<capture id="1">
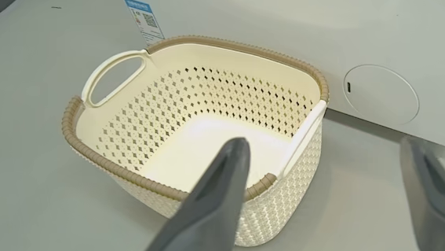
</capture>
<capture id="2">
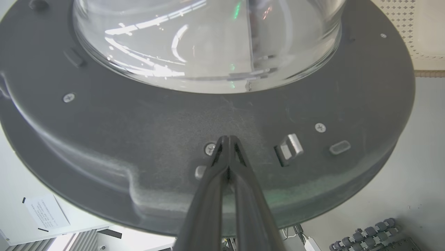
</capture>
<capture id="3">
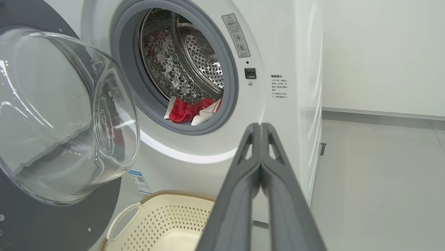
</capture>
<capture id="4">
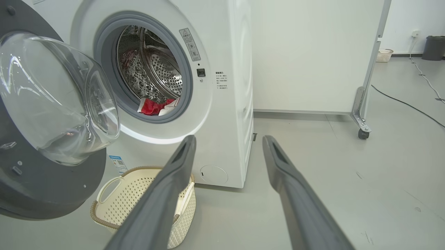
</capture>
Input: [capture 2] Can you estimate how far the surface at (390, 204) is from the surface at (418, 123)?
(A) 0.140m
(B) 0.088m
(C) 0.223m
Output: C
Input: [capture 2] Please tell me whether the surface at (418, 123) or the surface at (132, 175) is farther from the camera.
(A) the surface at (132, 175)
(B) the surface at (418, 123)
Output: B
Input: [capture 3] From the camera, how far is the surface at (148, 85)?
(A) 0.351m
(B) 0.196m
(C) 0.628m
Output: C
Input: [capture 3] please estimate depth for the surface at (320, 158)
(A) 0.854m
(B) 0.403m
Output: A
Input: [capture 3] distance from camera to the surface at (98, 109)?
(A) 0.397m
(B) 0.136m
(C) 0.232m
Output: A
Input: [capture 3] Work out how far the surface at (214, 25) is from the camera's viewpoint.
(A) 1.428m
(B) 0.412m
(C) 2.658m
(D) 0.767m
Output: B
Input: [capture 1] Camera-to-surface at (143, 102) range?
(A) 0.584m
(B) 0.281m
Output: A
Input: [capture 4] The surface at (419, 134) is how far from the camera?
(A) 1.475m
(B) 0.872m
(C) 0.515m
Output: B
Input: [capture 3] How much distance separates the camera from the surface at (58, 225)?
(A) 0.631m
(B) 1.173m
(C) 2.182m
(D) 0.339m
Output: D
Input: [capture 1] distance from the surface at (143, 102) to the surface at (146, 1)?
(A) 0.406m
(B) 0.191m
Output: B
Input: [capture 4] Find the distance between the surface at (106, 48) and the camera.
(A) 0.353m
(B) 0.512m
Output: B
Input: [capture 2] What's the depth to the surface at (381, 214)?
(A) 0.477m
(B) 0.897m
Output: A
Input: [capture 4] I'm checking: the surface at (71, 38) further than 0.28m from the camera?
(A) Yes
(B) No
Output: A
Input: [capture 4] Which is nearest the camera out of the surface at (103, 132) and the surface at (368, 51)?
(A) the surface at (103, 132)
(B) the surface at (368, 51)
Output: A
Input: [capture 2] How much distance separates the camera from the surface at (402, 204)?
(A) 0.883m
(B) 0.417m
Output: B
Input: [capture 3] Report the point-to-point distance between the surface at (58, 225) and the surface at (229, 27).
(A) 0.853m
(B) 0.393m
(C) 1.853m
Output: B
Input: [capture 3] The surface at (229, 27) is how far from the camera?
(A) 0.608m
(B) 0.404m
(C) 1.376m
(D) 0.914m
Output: B
